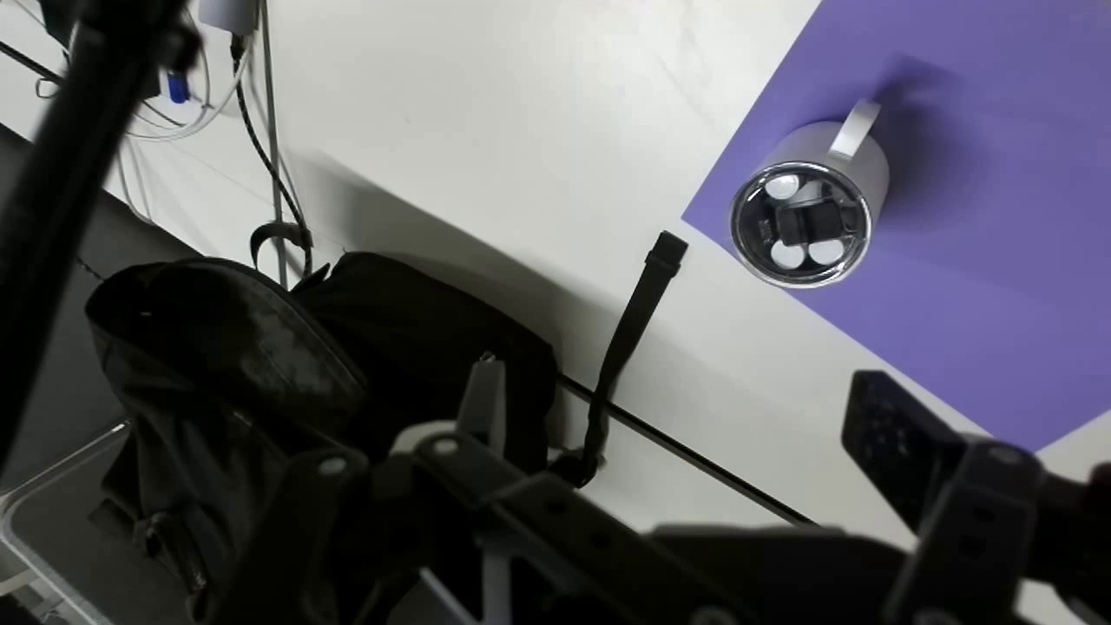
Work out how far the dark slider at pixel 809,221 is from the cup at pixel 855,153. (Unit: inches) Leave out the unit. 2
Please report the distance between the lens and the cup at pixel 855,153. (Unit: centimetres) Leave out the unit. 38
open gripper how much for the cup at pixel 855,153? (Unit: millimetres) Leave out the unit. 76
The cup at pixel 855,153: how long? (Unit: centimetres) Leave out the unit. 12
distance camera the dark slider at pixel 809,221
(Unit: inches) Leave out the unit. 16
